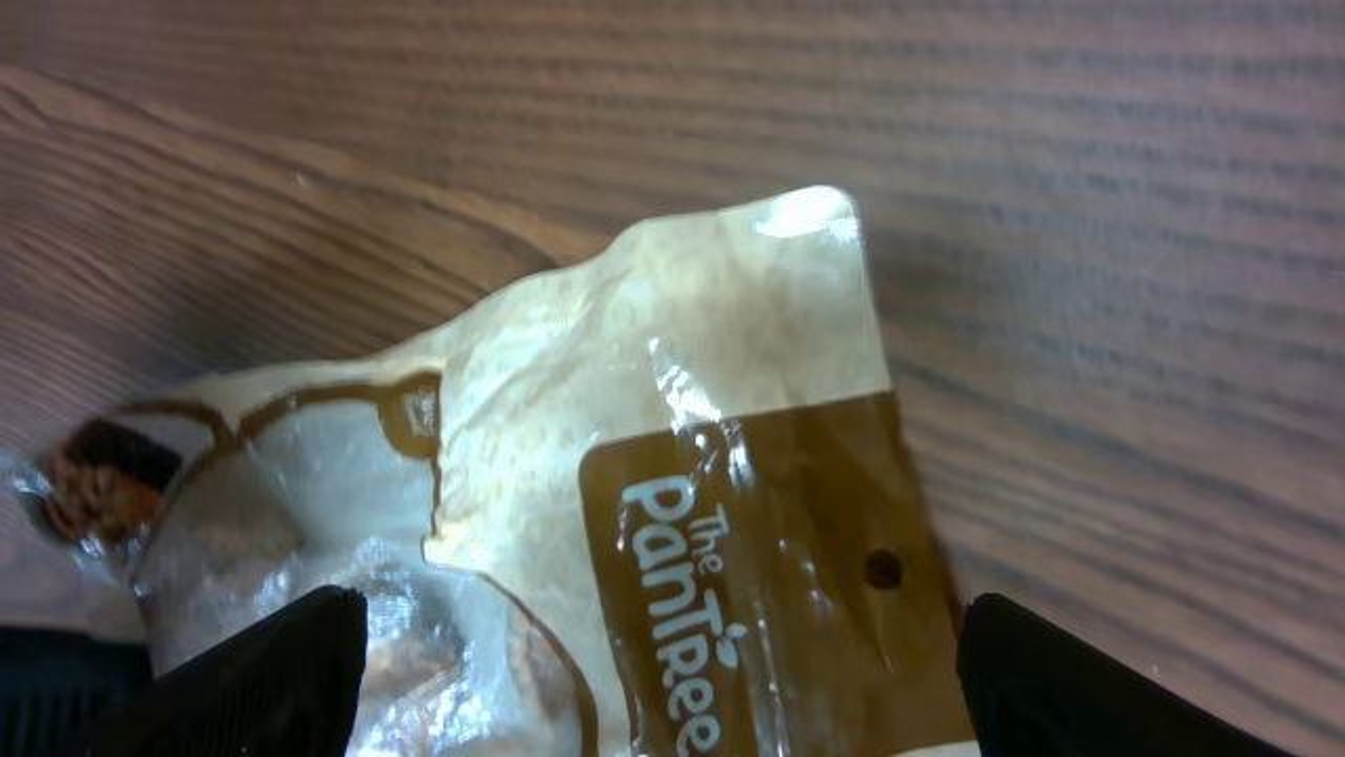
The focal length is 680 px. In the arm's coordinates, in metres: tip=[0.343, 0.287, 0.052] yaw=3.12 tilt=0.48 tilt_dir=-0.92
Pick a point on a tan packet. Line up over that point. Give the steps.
Tan packet: at (702, 535)
Going straight down, the gripper lands at: (736, 534)
Gap right in the picture ~ -0.007 m
Gap up in the picture ~ 0.000 m
Picture right, in the arm's axes = (cos(yaw), sin(yaw)) = (cos(3.12), sin(3.12)) = (-1.000, 0.022)
Picture up, in the arm's axes = (-sin(yaw), cos(yaw)) = (-0.022, -1.000)
Move = gap right * picture right + gap up * picture up = -0.007 * (-1.000, 0.022) + 0.000 * (-0.022, -1.000) = (0.007, 0.000) m
New position = tip + move = (0.343, 0.287) + (0.007, 0.000) = (0.350, 0.287) m
Distance to move = sqrt(0.007**2 + 0.000**2) = 0.007 m
Already lined up (within 0.02 m)? 0.007 < 0.02, so yes
